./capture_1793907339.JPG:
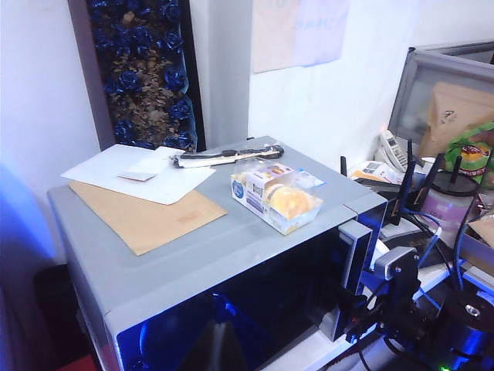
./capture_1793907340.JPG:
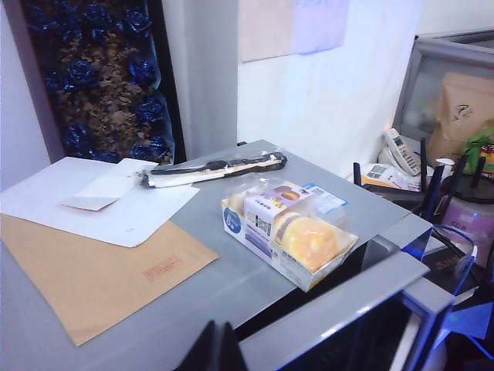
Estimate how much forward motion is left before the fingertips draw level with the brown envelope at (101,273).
18.2 cm
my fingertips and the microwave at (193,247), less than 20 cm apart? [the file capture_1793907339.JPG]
no
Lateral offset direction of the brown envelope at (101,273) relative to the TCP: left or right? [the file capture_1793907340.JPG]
left
